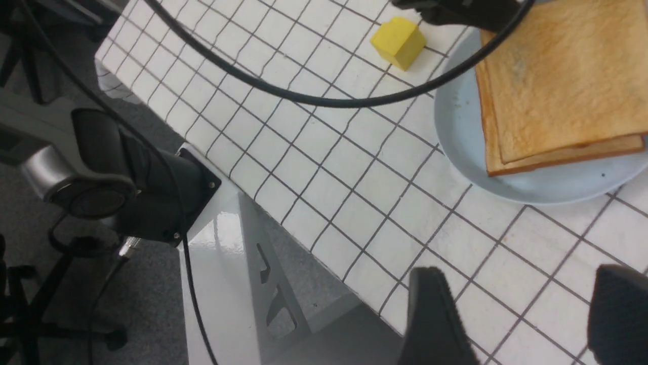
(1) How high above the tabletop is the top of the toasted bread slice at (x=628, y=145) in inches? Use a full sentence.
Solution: Measured up from the tabletop, the highest point of the toasted bread slice at (x=628, y=145) is at 0.8 inches.
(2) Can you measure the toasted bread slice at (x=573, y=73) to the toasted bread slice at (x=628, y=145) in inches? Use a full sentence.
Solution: Going straight from the toasted bread slice at (x=573, y=73) to the toasted bread slice at (x=628, y=145) covers 2.7 inches.
